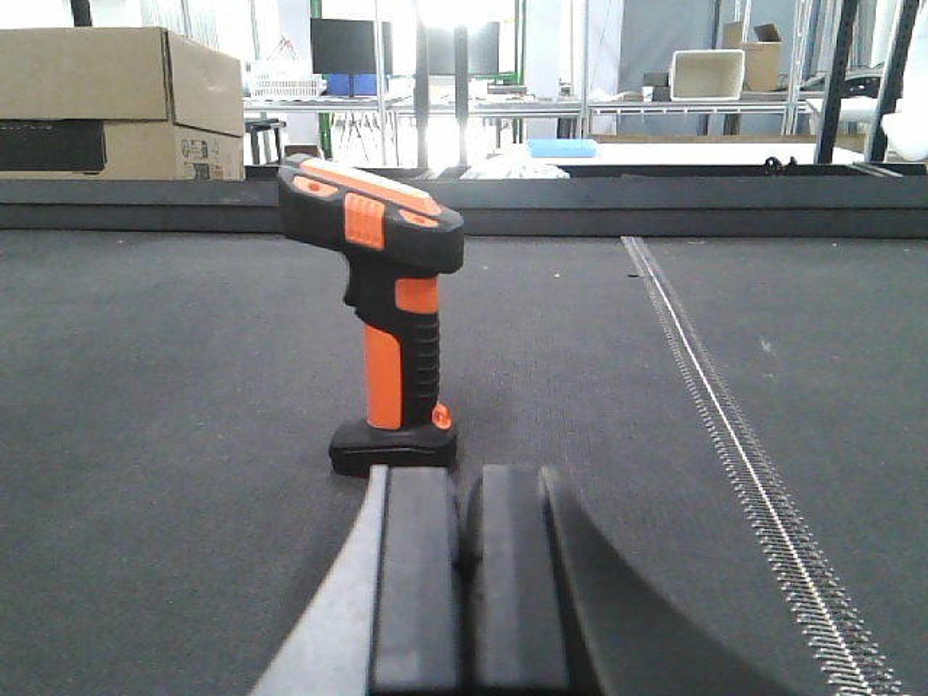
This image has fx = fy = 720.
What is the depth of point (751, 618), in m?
0.325
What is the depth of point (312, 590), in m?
0.347
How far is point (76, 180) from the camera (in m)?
1.096
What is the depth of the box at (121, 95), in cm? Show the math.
True size: about 21.6 cm
Opposite edges: (121, 28), (121, 177)
Apparent size = 177 - 28 = 149 px
Depth = focal length * true size / apparent size = 720 * 21.6 / 149 = 104.4 cm
